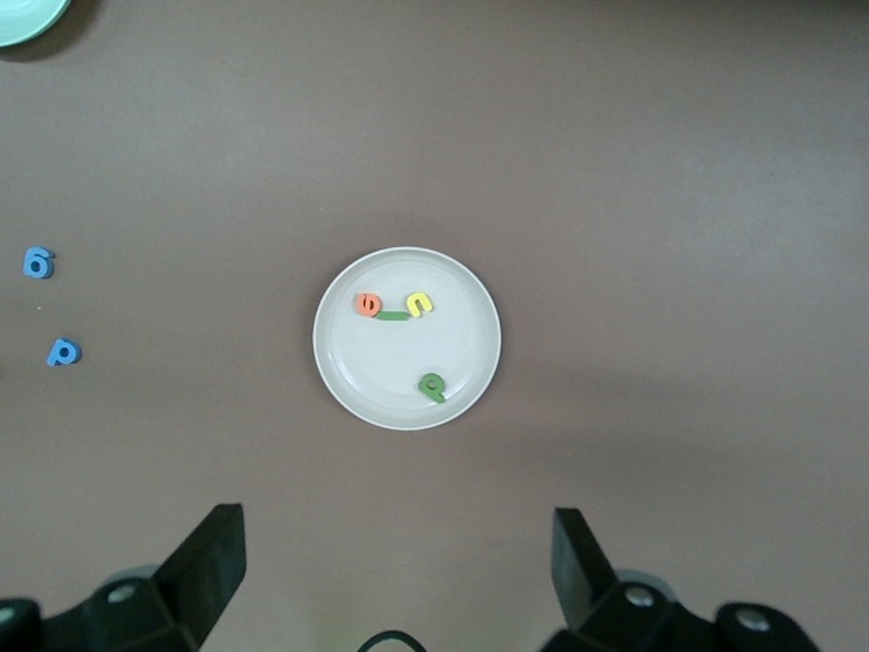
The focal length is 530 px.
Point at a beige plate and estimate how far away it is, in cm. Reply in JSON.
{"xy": [356, 394], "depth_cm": 58.6}
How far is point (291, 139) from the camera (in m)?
0.54
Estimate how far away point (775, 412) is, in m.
0.61
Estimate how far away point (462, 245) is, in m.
0.56
